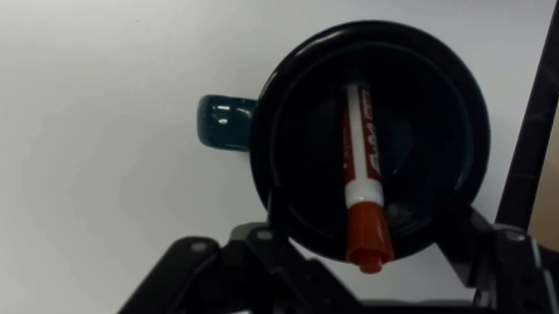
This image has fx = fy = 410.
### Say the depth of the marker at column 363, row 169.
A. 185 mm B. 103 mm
A.

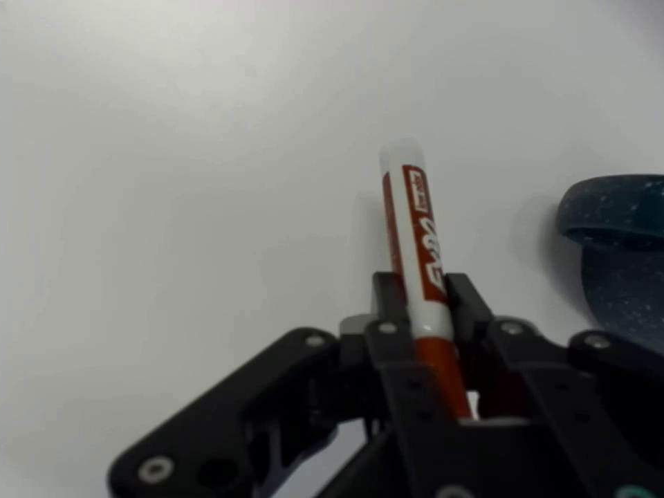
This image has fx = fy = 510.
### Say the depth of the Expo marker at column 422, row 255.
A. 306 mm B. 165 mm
B.

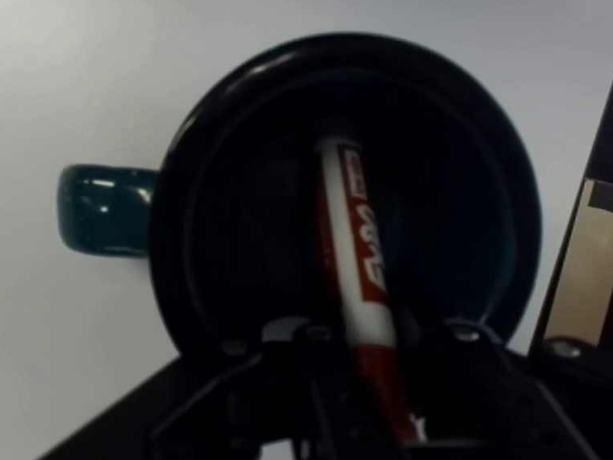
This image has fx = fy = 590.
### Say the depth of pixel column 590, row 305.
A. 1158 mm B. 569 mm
A.

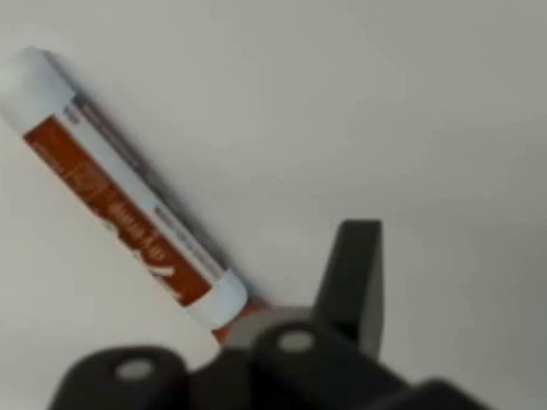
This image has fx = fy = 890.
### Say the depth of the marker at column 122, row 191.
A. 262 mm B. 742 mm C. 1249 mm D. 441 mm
A.

